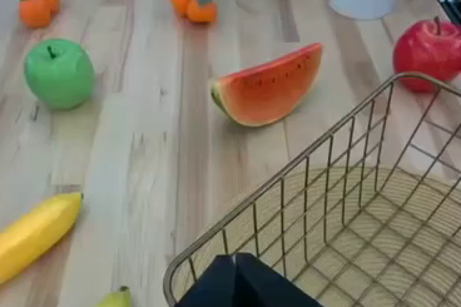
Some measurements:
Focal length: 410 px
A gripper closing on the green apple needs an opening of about 0.076m.
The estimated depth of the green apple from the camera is 0.452m.
